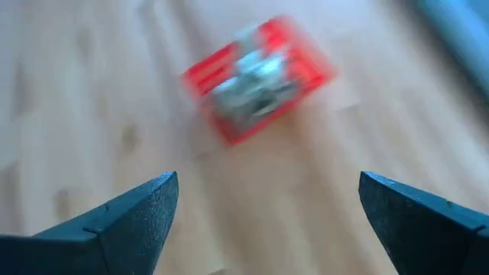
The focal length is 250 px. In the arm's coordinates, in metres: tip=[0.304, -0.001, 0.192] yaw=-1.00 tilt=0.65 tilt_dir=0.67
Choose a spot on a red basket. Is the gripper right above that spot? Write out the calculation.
Red basket: at (309, 69)
Where the gripper would land: (267, 200)
Gap right in the image ≈ 0.057 m
Gap up in the image ≈ 0.162 m
Image right, in the arm's axes = (cos(yaw), sin(yaw)) = (cos(-1.00), sin(-1.00)) = (0.540, -0.841)
Image up, in the arm's axes = (-sin(yaw), cos(yaw)) = (0.841, 0.540)
Move = gap right × image right + gap up × image up = 0.057 × (0.540, -0.841) + 0.162 × (0.841, 0.540) = (0.167, 0.040) m
Target = tip + move = (0.304, -0.001) + (0.167, 0.040) = (0.471, 0.039) m
Length of the move = √(0.167² + 0.040²) = 0.172 m
Lined up (within 0.02 m)? 0.172 ≥ 0.02, so no
